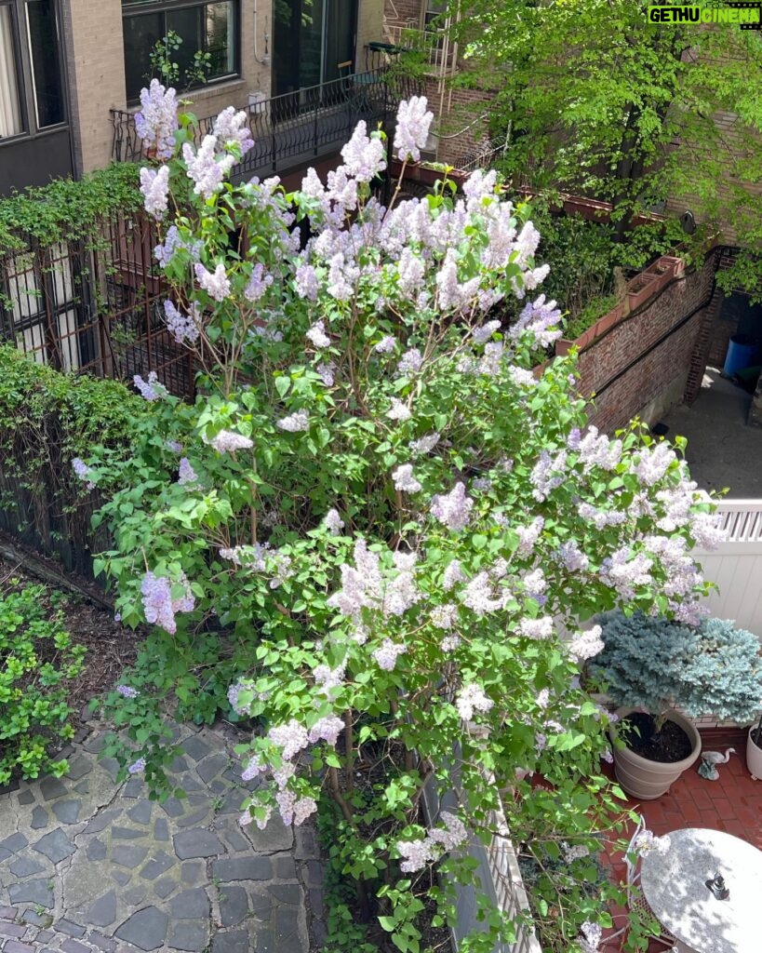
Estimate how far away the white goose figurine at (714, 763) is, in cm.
846.9
